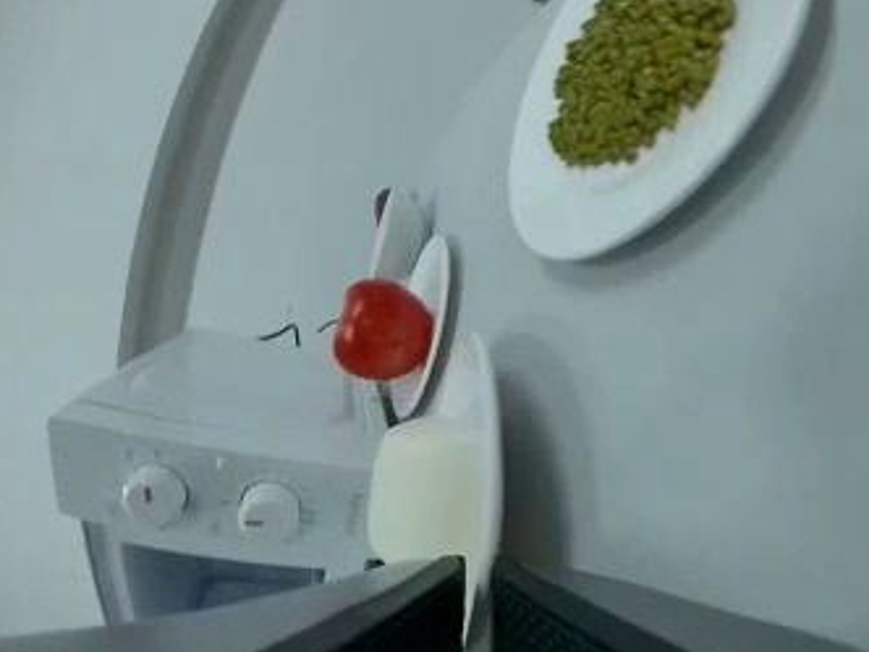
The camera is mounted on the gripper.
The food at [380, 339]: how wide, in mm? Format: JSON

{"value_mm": 70}

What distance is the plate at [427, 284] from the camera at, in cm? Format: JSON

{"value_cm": 33.1}

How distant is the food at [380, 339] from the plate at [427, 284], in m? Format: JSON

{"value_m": 0.074}

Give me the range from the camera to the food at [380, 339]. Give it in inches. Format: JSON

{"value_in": 11.2}

